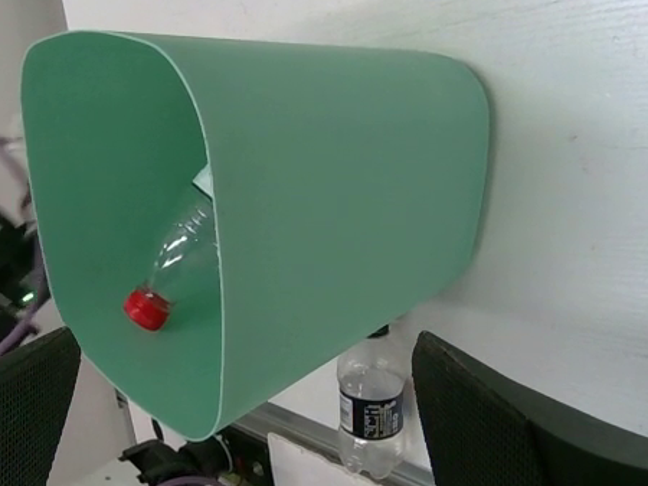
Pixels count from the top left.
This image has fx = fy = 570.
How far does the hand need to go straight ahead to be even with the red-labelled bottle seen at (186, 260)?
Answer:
about 19.7 cm
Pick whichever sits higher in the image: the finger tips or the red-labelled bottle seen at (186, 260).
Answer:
the red-labelled bottle seen at (186, 260)
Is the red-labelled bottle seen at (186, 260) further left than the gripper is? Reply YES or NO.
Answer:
YES
